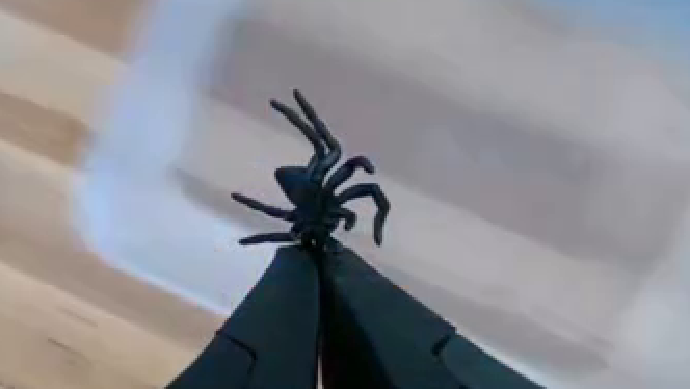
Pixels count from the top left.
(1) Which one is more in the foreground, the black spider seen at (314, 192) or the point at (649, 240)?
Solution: black spider seen at (314, 192)
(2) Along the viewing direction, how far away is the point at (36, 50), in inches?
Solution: 9.0
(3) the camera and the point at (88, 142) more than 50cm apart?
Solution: No.
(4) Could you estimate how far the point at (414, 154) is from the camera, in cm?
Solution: 23.6
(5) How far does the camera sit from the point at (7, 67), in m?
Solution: 0.230
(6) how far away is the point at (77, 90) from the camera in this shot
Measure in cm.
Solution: 23.2
